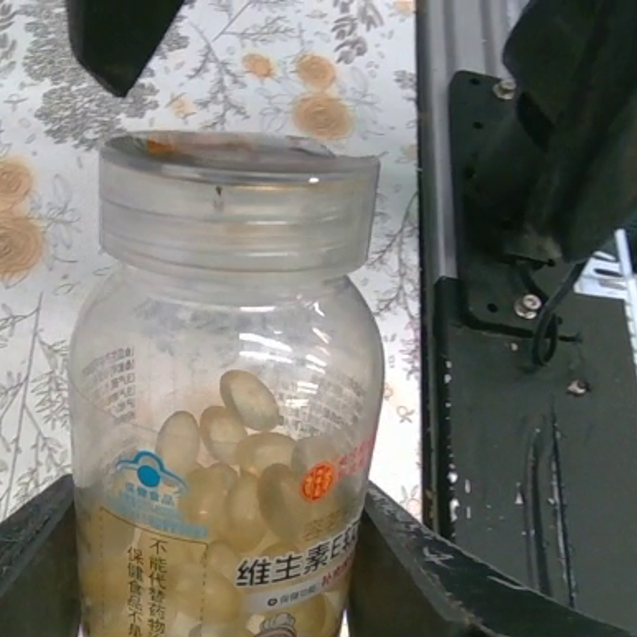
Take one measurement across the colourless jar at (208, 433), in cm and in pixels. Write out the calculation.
Actual span ≈ 4.5 cm
Endpoints: (73, 428), (372, 441)
Apparent span = √((372 − 73)² + (441 − 428)²) = 299 px
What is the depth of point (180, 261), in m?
0.09
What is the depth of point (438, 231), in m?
0.43
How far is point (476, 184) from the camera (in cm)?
42.8
